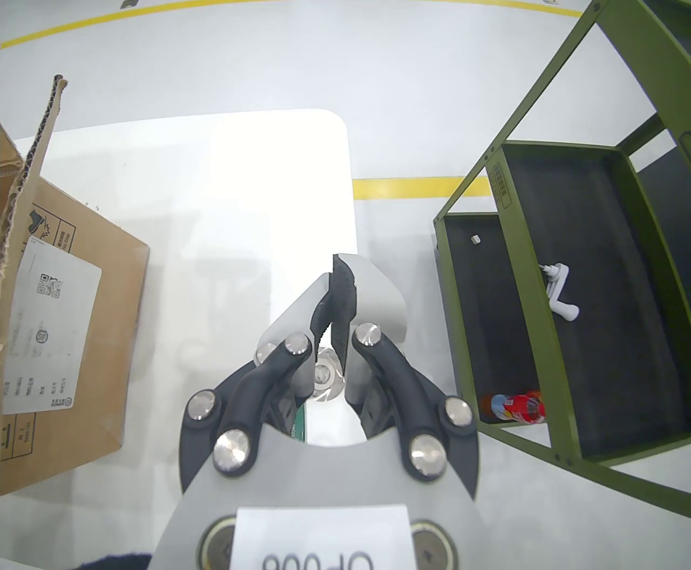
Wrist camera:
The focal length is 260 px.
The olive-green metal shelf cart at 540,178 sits 57.5 cm from the camera.
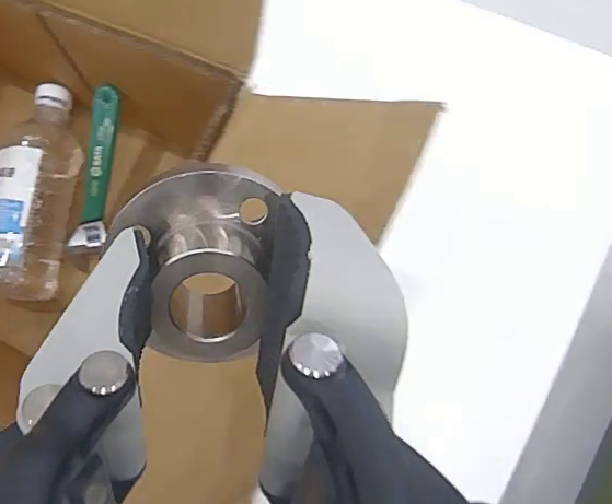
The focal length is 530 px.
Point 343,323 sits 9.9 cm from the camera.
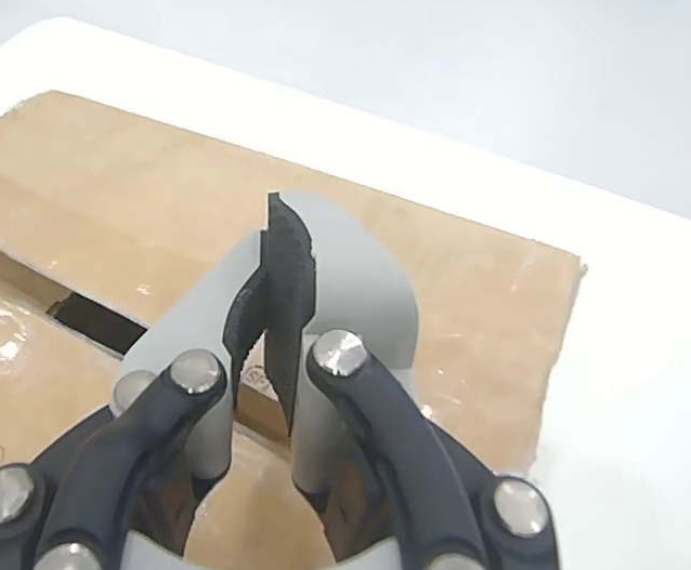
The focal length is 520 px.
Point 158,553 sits 6.2 cm from the camera.
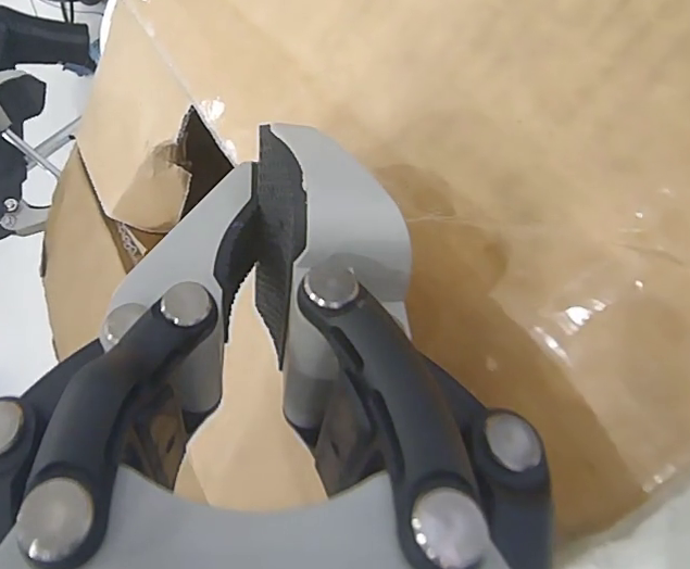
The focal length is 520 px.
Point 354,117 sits 13.5 cm from the camera.
